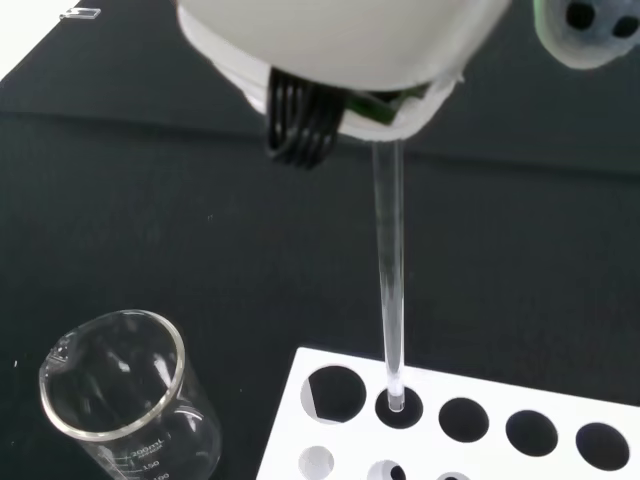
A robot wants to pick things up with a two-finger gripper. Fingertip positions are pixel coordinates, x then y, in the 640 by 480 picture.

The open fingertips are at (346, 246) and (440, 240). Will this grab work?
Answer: Yes

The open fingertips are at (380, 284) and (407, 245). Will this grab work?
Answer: No

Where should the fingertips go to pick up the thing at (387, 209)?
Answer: [[365, 264], [422, 264]]

